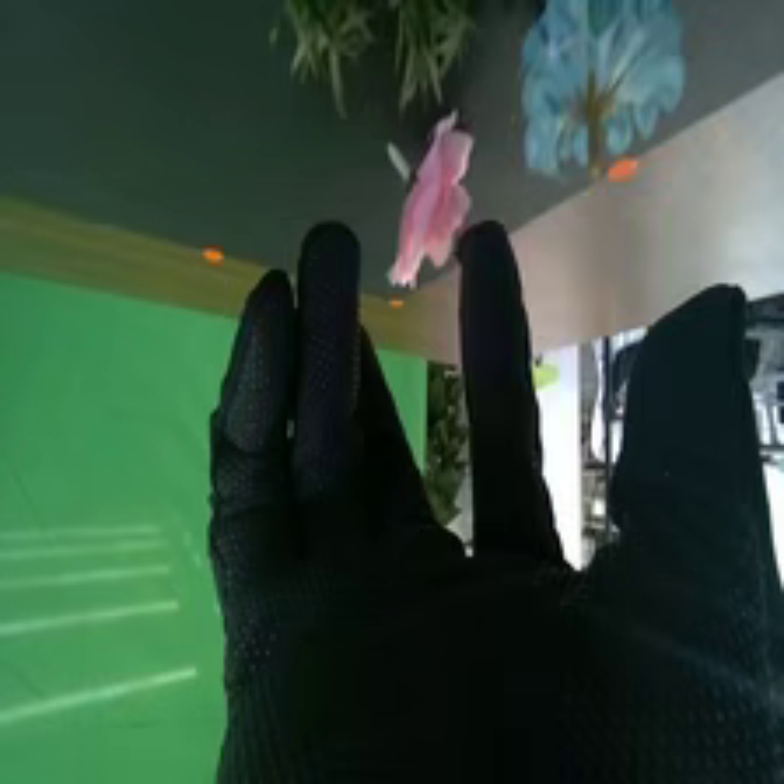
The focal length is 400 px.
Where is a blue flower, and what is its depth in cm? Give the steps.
Pixel: (600, 75)
Opposite edges: (526, 87), (684, 87)
Apparent size = 684 - 526 = 158 px
Actual size ~ 4.3 cm
Distance = focal length * actual size / apparent size = 400 * 4.3 / 158 = 10.9 cm
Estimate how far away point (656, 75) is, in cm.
10.7
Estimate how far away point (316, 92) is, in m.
0.152
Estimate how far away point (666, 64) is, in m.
0.105
